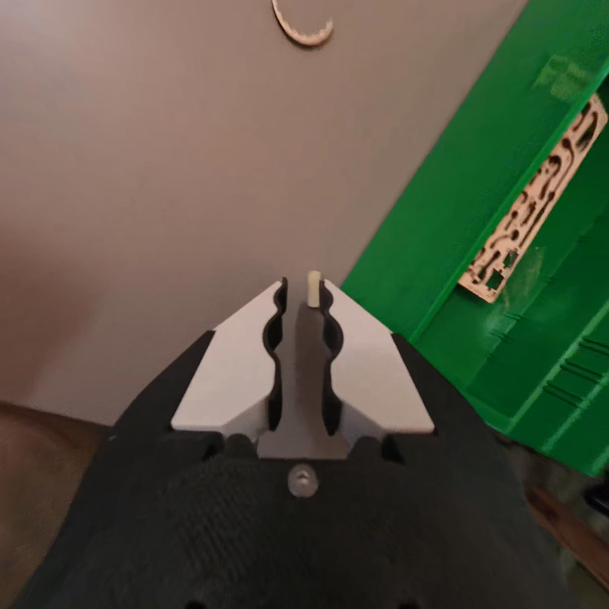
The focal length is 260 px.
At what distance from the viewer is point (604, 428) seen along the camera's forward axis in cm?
18.3

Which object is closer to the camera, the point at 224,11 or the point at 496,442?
the point at 496,442

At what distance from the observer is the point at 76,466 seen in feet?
0.63

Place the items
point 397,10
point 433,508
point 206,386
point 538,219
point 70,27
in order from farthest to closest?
1. point 538,219
2. point 397,10
3. point 70,27
4. point 206,386
5. point 433,508

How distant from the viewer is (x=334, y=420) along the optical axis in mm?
78

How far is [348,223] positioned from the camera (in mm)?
186

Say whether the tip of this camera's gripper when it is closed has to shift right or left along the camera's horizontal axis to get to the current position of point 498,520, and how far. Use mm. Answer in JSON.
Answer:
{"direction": "right", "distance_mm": 36}

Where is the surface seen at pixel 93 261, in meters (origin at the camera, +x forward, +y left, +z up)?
(0.151, 0.125, 0.025)

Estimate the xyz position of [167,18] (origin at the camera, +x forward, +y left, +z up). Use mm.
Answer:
(130, 70, 146)

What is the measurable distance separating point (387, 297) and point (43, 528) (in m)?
0.28

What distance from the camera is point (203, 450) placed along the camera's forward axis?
5.9 centimetres

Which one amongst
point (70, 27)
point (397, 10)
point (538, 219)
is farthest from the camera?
point (538, 219)

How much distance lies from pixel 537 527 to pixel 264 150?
0.19m

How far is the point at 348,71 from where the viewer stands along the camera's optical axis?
15.8 centimetres

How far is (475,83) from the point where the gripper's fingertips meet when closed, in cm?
18.1

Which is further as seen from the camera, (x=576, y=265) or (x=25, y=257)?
(x=576, y=265)

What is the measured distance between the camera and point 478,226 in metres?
0.10

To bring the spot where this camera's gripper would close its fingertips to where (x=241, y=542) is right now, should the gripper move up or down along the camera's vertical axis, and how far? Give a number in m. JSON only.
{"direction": "down", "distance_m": 0.054}

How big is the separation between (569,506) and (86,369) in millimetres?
3389

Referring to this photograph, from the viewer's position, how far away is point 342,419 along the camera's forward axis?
74mm

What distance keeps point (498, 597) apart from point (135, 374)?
0.656ft

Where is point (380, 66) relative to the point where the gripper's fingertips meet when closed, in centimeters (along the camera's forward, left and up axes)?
(0.9, -4.8, 13.6)

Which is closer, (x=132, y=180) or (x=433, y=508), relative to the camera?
(x=433, y=508)

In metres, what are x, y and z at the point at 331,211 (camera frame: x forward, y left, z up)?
(0.180, -0.019, 0.066)

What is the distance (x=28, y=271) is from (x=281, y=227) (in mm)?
147

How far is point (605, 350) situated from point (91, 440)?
40.3 centimetres

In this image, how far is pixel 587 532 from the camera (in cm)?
152.2
